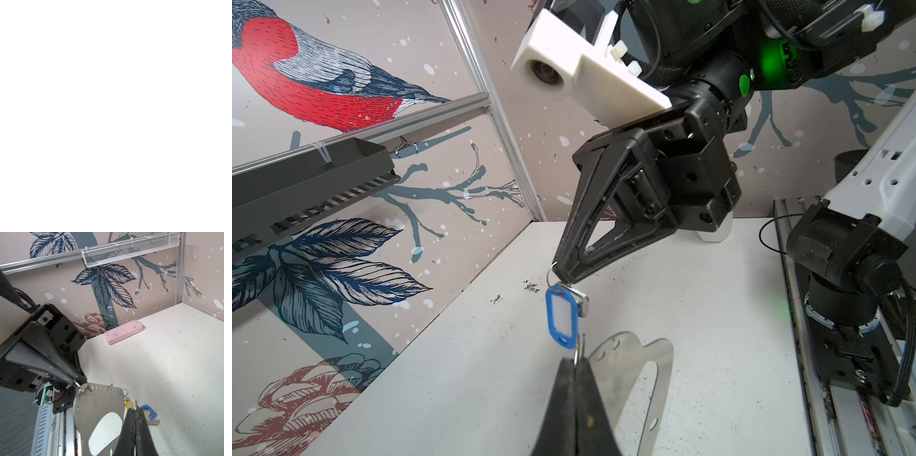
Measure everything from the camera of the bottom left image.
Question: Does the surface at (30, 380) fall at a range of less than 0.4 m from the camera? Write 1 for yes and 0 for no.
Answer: 1

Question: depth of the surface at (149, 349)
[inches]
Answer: It's roughly 21.2 in from the lens.

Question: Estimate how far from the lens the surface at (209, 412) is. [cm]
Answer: Depth: 29.7 cm.

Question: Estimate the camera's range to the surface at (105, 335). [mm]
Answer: Looks like 665 mm.

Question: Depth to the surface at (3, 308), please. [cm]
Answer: 14.7 cm from the camera.

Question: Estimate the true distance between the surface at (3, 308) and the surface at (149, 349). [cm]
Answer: I get 48.0 cm.

